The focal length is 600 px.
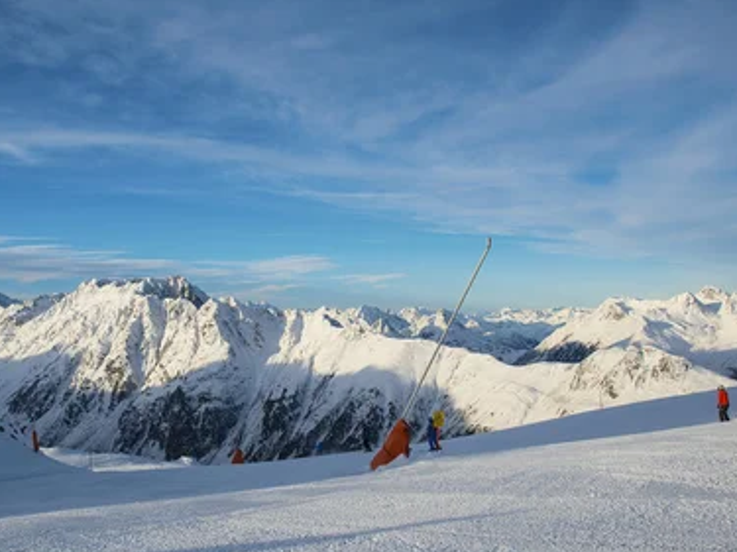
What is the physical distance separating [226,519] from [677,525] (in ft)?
19.6

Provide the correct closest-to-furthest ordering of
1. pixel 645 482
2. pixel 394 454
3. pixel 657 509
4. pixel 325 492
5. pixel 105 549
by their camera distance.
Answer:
pixel 105 549
pixel 657 509
pixel 645 482
pixel 325 492
pixel 394 454

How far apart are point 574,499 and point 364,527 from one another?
10.5 feet

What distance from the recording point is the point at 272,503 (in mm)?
10801

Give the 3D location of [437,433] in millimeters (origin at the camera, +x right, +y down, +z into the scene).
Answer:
(2271, 5476, 21159)

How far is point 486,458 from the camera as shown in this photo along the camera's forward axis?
52.4 ft

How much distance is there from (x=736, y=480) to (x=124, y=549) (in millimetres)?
8889

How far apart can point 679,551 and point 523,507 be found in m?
2.57

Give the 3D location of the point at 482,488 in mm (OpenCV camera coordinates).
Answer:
(1901, 3666, 10581)

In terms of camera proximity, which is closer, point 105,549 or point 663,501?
point 105,549

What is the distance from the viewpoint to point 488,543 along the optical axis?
22.2ft

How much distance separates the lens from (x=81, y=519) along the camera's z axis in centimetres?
958

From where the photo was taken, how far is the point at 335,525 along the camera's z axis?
8111 millimetres

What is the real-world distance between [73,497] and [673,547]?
15667 mm

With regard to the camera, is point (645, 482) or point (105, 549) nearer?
point (105, 549)

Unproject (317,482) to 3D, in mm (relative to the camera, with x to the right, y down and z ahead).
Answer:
(-1393, 5405, 15547)

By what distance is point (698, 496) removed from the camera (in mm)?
8869

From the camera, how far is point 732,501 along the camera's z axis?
8408 millimetres

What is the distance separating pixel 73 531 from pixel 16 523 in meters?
2.48

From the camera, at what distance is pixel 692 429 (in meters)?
19.5

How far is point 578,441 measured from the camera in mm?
20371

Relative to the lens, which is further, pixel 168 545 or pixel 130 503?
pixel 130 503

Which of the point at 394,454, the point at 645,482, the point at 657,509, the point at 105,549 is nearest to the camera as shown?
the point at 105,549
